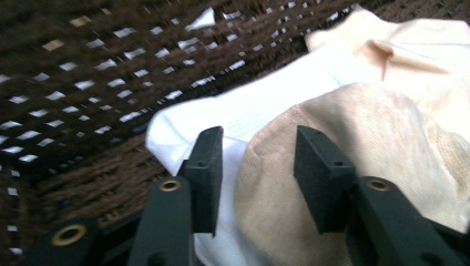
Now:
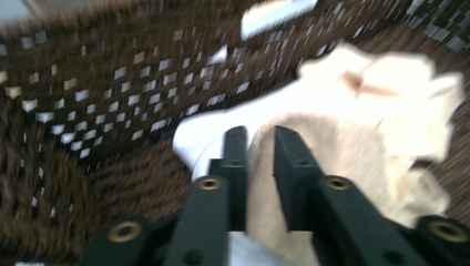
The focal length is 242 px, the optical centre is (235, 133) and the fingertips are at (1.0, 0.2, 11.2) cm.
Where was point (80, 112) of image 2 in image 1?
[0, 107]
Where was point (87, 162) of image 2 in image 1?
[31, 168]
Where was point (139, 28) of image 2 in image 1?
out of view
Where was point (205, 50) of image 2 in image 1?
[181, 16]
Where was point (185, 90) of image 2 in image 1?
[159, 71]
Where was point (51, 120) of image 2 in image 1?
out of view
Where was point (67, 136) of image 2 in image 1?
out of view
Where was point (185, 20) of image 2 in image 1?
out of view
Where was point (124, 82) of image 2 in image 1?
[63, 63]
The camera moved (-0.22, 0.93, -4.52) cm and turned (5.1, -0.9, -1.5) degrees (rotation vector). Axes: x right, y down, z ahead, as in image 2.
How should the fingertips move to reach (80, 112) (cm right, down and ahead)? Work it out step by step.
Match in image 1: (0, 107)
Lens distortion: small
With the camera's turn undone = (0, 107) rotated by (-5.1, 0.9, 1.5) degrees = (9, 123)
Shift in x = 9 - 80 = -71 px
Pixels from centre = 9 - 235 = -226 px
Depth = (focal length · move right - pixels from centre · move ahead) / shift = (242 · (-0.22) - (-226) · (-4.52)) / (-71) = (-53.24 - 1021.52) / (-71) = -1074.76 / (-71) = 15.1 cm
Right of the camera = (x - centre x) · depth / focal length = (80 - 235) · 15.1 / 242 = -9.7 cm
Down from the camera = (y - centre y) · depth / focal length = (112 - 133) · 15.1 / 242 = -1.3 cm
Offset = (right, down, depth) - fingertips = (-9.7, -1.3, 15.1) - (1.0, 0.2, 11.2) = (-10.7, -1.5, 3.9) cm
Would closing now pinch that exact spot? no
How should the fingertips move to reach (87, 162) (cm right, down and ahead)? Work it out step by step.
Match in image 1: (31, 168)
Lens distortion: small
With the camera's turn undone = (31, 168) rotated by (-5.1, 0.9, 1.5) degrees = (33, 184)
Shift in x = 33 - 87 = -54 px
Pixels from centre = 33 - 235 = -202 px
Depth = (focal length · move right - pixels from centre · move ahead) / shift = (242 · (-0.22) - (-202) · (-4.52)) / (-54) = (-53.24 - 913.04) / (-54) = -966.28 / (-54) = 17.9 cm
Right of the camera ≈ -11.1 cm
Down from the camera ≈ 2.2 cm
Offset = (right, down, depth) - fingertips = (-11.1, 2.2, 17.9) - (1.0, 0.2, 11.2) = (-12.1, 2.0, 6.7) cm
Would closing now pinch that exact spot? no
